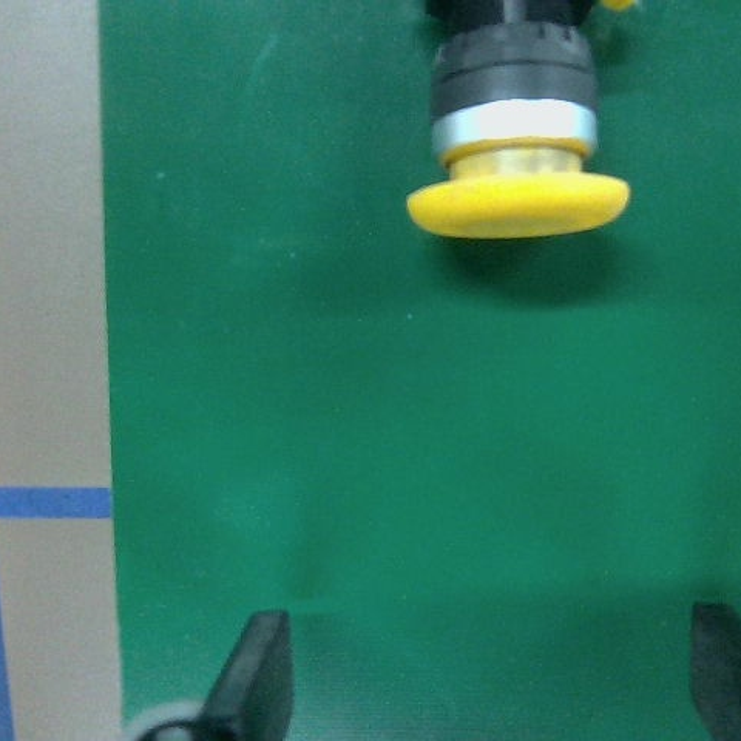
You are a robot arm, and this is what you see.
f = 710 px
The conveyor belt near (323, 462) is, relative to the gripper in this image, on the left.
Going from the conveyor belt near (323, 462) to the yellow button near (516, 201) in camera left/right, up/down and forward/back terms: 4 centimetres to the right, 5 centimetres up and 3 centimetres back.
